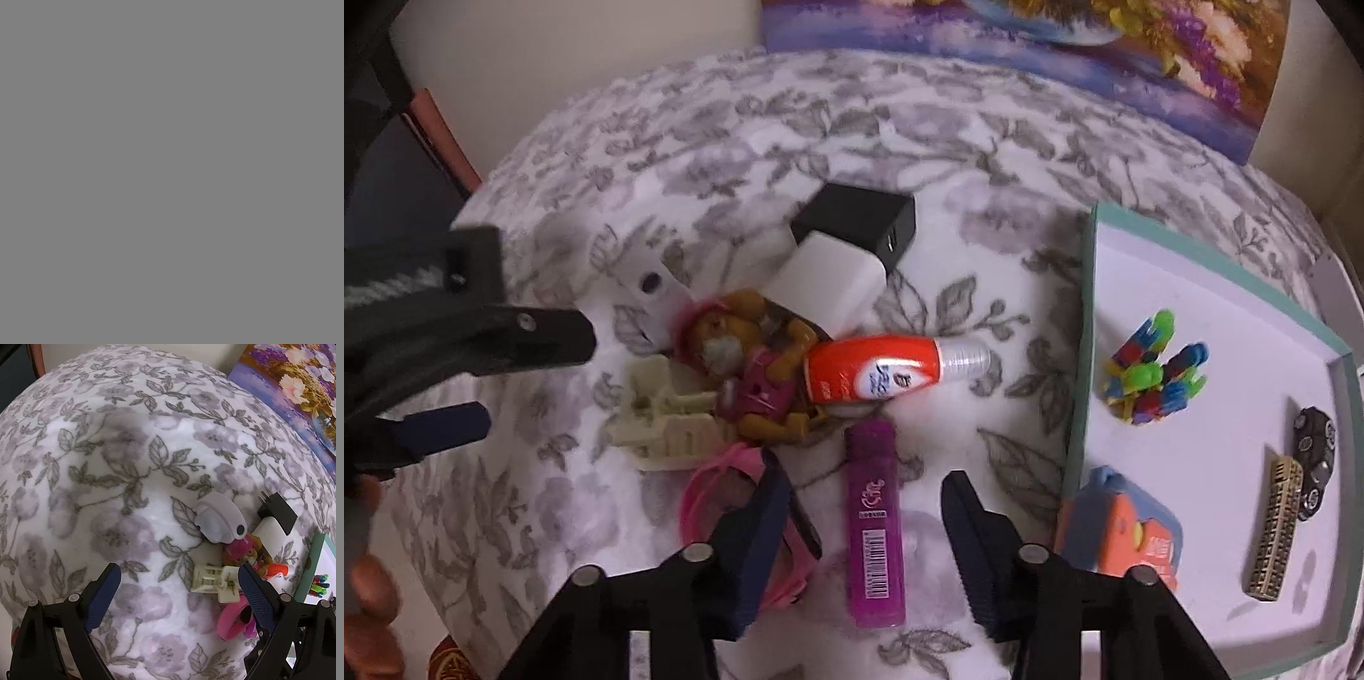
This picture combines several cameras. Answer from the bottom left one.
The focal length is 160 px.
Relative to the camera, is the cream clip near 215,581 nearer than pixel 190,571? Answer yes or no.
Yes
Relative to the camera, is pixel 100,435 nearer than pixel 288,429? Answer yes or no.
Yes
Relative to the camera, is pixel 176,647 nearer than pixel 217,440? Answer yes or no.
Yes
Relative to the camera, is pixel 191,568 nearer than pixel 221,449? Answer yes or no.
Yes
